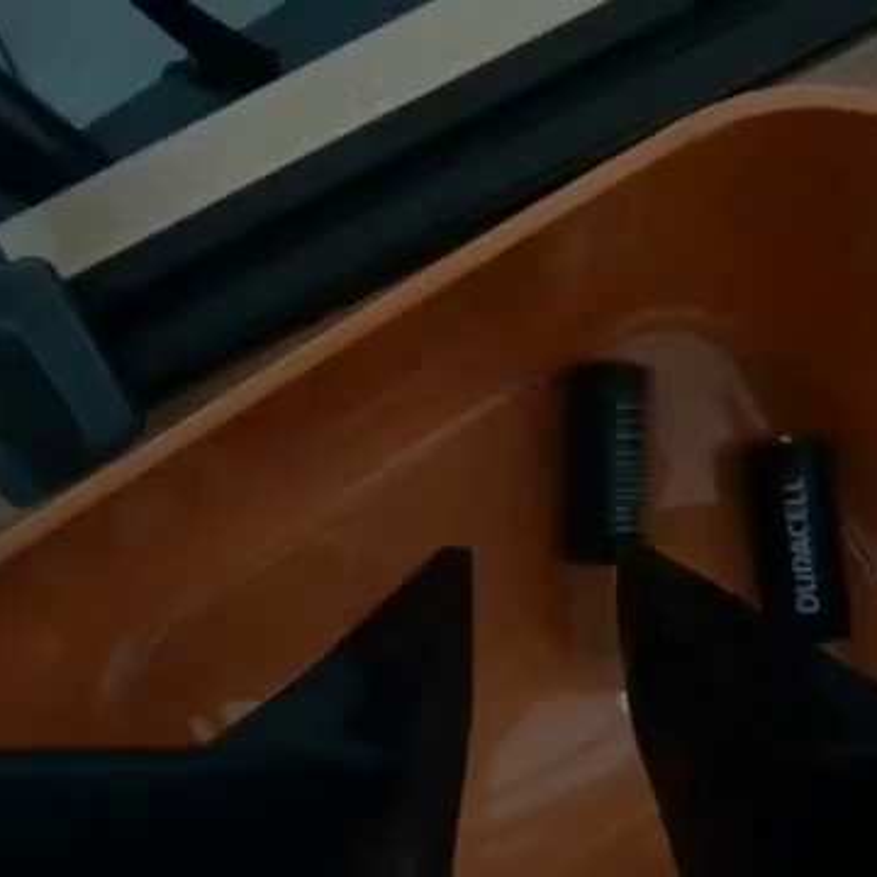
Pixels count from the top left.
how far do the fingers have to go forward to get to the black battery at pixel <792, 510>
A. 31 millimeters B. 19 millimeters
B. 19 millimeters

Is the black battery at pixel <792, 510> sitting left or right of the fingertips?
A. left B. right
B. right

